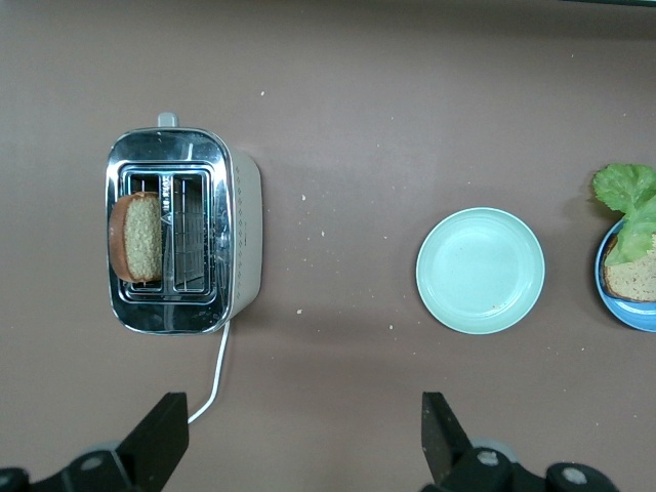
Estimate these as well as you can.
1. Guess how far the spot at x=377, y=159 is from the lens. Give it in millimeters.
633
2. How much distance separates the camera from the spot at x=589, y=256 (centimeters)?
63.0
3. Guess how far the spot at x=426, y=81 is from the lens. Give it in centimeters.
62.2
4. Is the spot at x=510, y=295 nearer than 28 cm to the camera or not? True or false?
false
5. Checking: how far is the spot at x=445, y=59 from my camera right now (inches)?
24.3
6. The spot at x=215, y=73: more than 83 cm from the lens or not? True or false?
false
